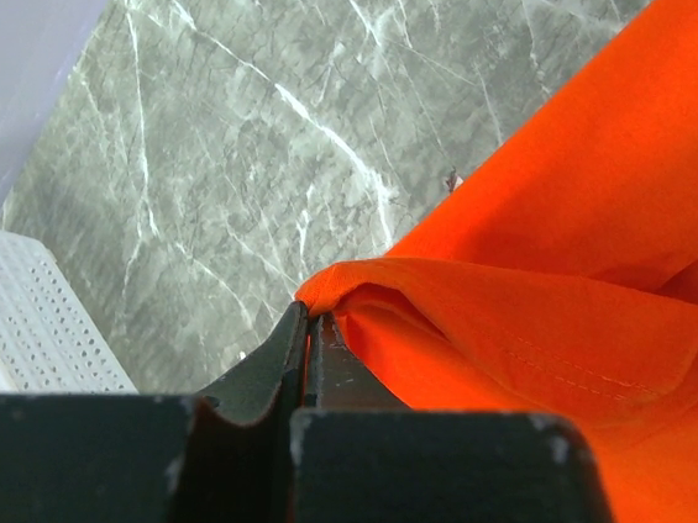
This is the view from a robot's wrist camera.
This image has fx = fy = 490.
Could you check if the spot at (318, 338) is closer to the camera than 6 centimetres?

nope

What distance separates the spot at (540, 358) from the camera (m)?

0.20 metres

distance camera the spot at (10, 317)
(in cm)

31 centimetres

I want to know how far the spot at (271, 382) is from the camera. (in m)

0.09 metres

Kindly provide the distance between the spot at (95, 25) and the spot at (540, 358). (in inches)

15 inches

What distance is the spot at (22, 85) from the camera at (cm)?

37 centimetres

